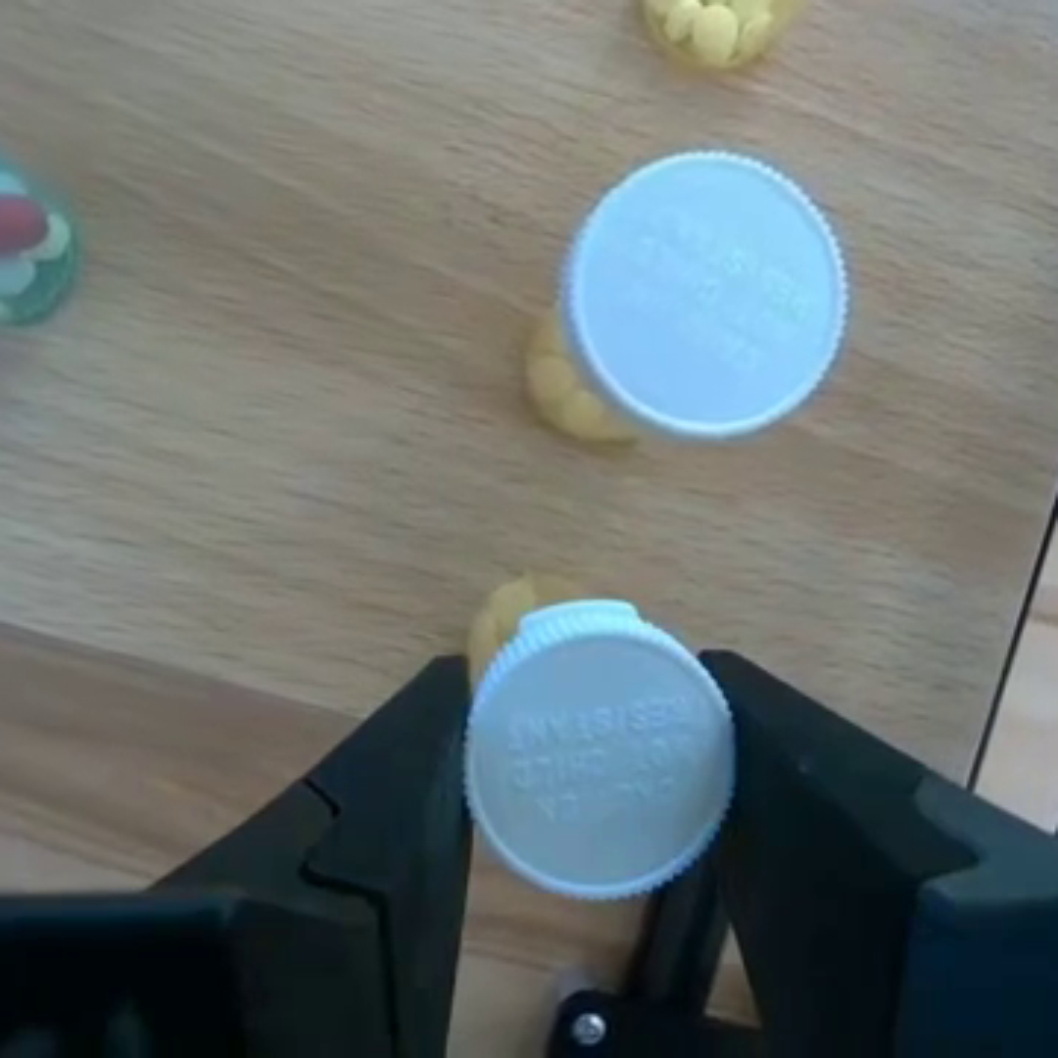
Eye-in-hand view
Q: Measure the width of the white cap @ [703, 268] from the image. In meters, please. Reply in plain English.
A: The true width of the white cap @ [703, 268] is 0.026 meters.
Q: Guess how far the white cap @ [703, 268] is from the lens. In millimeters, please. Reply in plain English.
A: The white cap @ [703, 268] appears at a camera distance of 87 millimeters.
